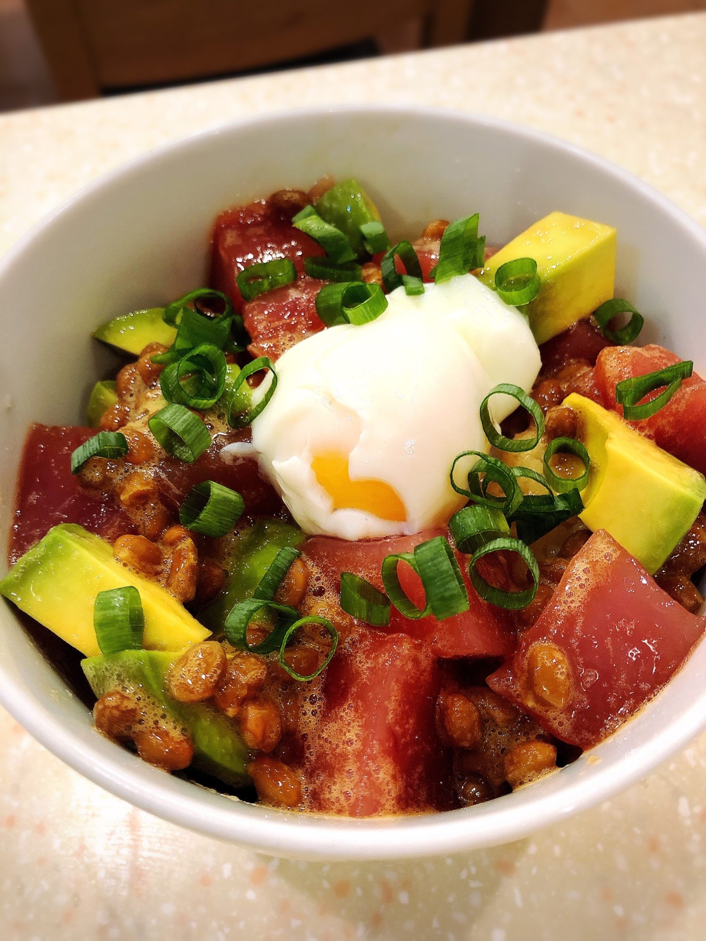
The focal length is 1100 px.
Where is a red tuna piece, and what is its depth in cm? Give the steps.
Position in the image: (429, 630)
Endpoints: (314, 536), (510, 651)
Span in pixels = sqrt((510 - 314)^2 + (651 - 536)^2) = 227 px
True span ≈ 4.1 cm
Distance from the camera = focal length * true span / span in pixels = 1100 * 4.1 / 227 = 19.9 cm
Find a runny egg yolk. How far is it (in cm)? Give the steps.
Position in the image: (357, 489)
Endpoints: (311, 464), (405, 517)
Span in pixels = sqrt((405 - 311)^2 + (517 - 464)^2) = 108 px
True span ≈ 2.1 cm
Distance from the camera = focal length * true span / span in pixels = 1100 * 2.1 / 108 = 21.4 cm
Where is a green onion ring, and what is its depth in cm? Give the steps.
Position in the image: (440, 578)
Endpoints: (428, 539), (453, 616)
Span in pixels = sqrt((453 - 428)^2 + (616 - 539)^2) = 81 px
True span ≈ 1.4 cm
Distance from the camera = focal length * true span / span in pixels = 1100 * 1.4 / 81 = 19.0 cm
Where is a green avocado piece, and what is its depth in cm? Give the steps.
Position in the image: (194, 716)
Endpoints: (88, 657), (248, 778)
Span in pixels = sqrt((248 - 88)^2 + (778 - 657)^2) = 201 px
True span ≈ 3.4 cm
Distance from the camera = focal length * true span / span in pixels = 1100 * 3.4 / 201 = 18.6 cm
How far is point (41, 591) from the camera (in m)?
0.192
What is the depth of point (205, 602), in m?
0.213
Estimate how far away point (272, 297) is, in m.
0.244
